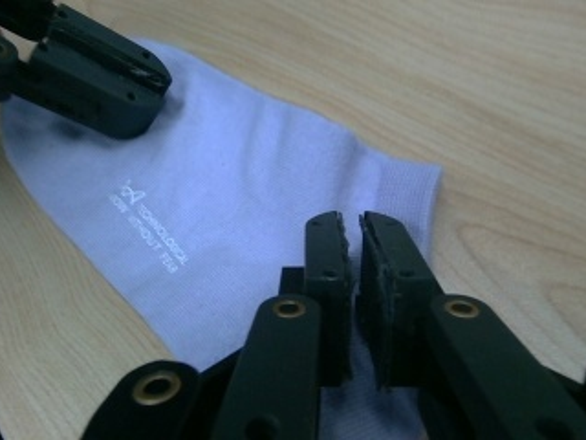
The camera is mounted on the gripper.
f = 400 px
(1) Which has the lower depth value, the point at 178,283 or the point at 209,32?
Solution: Of the point at 178,283 and the point at 209,32, the one in front from the camera's view is the point at 178,283.
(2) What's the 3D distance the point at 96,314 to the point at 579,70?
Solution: The point at 96,314 and the point at 579,70 are 0.183 m apart.
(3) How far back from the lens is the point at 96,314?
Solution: From where the picture was taken, the point at 96,314 is about 0.130 m away.
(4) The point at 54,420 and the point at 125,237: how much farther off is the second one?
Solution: The point at 125,237 is more remote from the camera than the point at 54,420 by 0.025 m.
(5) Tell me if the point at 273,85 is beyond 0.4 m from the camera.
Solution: no
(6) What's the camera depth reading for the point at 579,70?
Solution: The range from the camera to the point at 579,70 is 0.133 m.
